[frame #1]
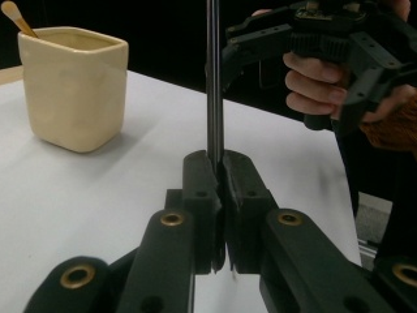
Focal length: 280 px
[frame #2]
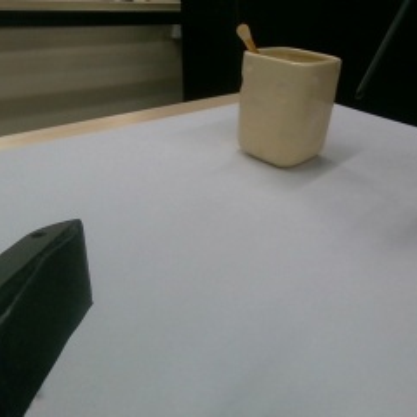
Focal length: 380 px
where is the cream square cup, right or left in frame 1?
Left.

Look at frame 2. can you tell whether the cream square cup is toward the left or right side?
Right.

